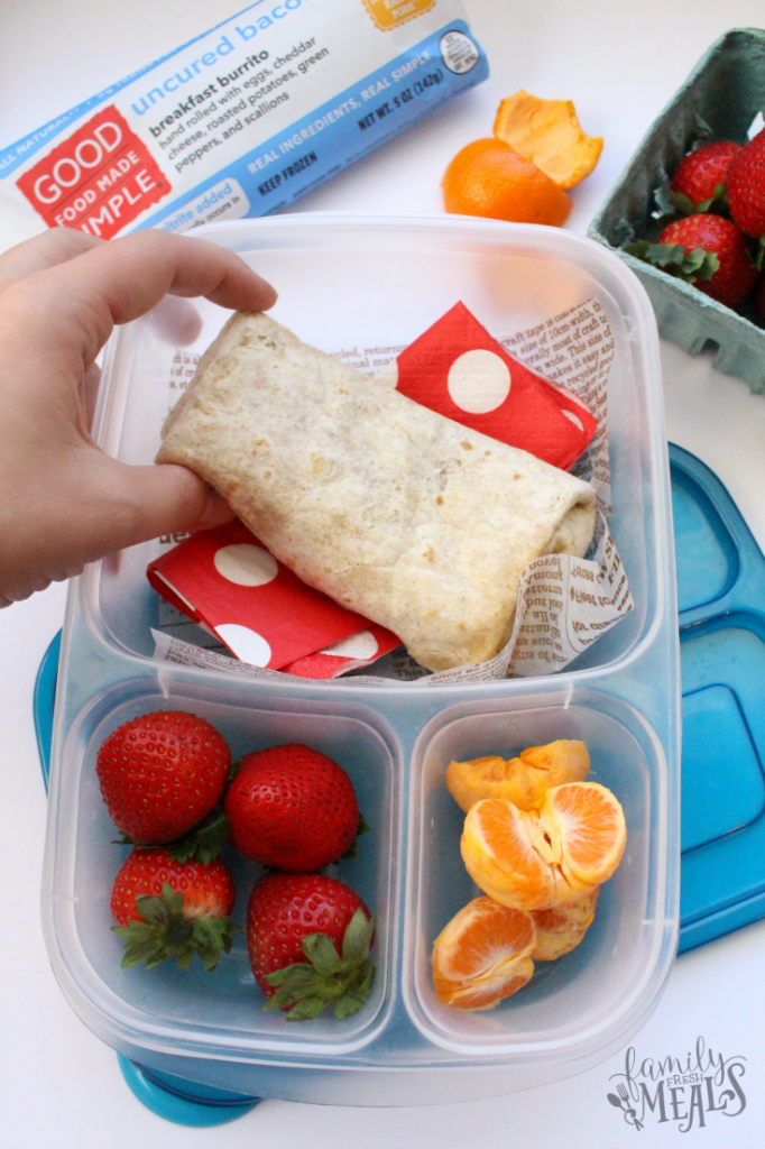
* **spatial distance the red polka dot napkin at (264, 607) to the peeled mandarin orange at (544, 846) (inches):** 4.4
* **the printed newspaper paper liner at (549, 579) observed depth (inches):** 13.6
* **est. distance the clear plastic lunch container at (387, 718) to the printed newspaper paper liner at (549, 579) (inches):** 2.4
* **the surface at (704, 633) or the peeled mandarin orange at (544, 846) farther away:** surface at (704, 633)
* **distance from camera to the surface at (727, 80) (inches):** 15.3
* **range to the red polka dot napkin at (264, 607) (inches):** 14.5
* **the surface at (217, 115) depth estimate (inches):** 15.5
